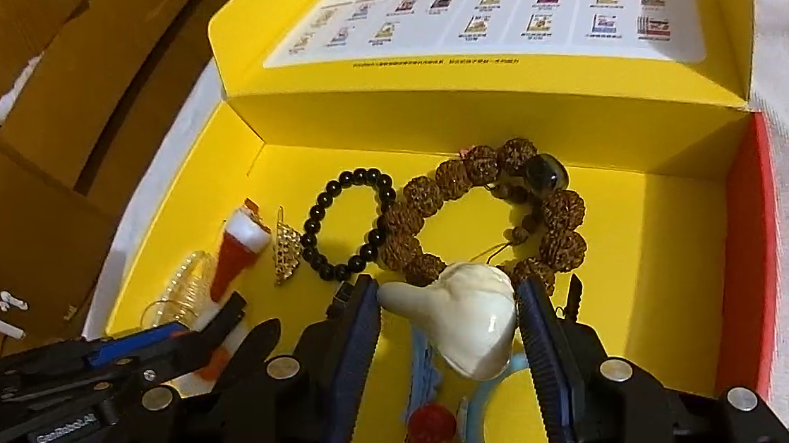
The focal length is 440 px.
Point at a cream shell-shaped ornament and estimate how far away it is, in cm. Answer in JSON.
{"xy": [465, 312], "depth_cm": 11.2}
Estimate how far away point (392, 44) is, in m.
0.253
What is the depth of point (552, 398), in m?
0.078
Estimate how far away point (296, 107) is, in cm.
26.8
